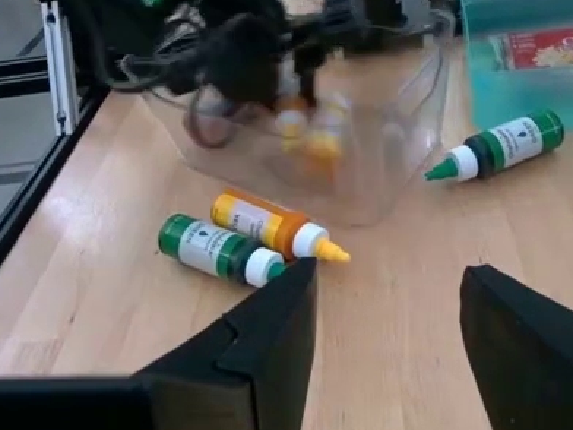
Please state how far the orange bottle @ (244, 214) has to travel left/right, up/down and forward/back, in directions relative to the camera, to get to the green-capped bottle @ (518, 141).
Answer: Right: 8 inches, up: 2 inches, forward: 1 inch.
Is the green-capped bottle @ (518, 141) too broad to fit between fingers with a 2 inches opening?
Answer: No.
